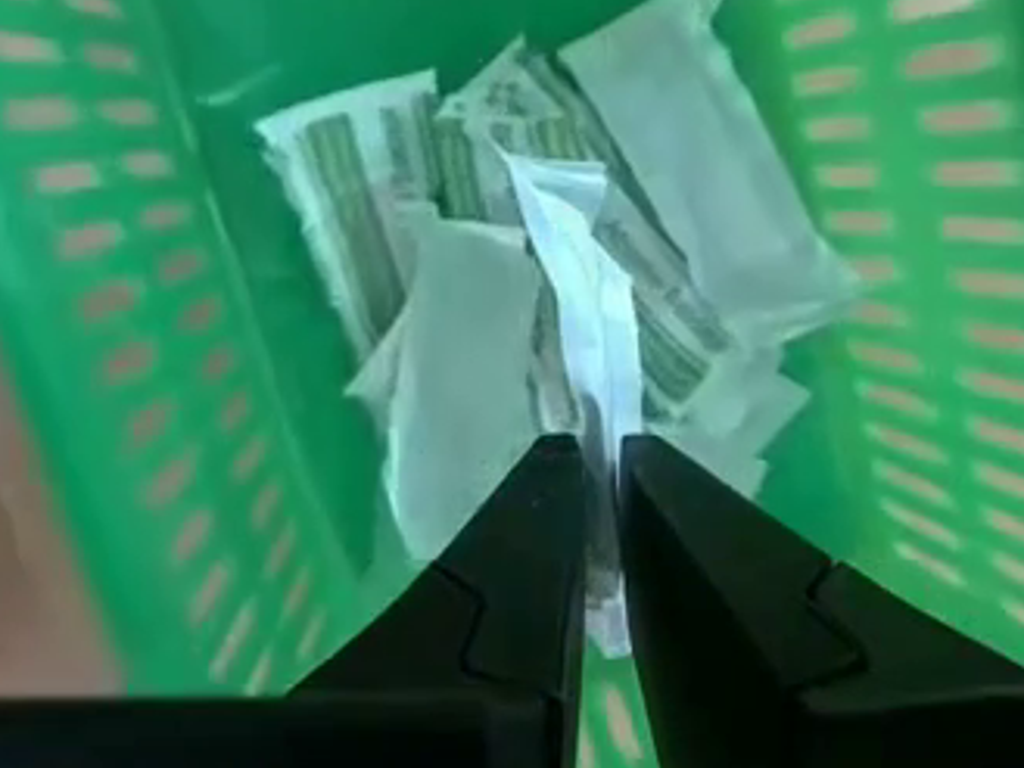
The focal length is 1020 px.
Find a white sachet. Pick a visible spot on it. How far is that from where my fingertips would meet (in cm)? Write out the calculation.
Where the fingertips would meet: at (629, 496), depth ≈ 10.9 cm
White sachet: at (776, 281), depth ≈ 15.7 cm
Ahead = object depth − fingertip depth = 15.7 − 10.9 = 4.8 cm
Right of the fingertips ≈ 2.8 cm
Down from the fingertips ≈ -2.5 cm
Distance = √(ahead² + right² + down²) = √(4.8² + 2.8² + (-2.5)²) = 6.1 cm
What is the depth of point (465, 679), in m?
0.060
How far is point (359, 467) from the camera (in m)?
0.158
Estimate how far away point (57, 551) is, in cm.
15.6
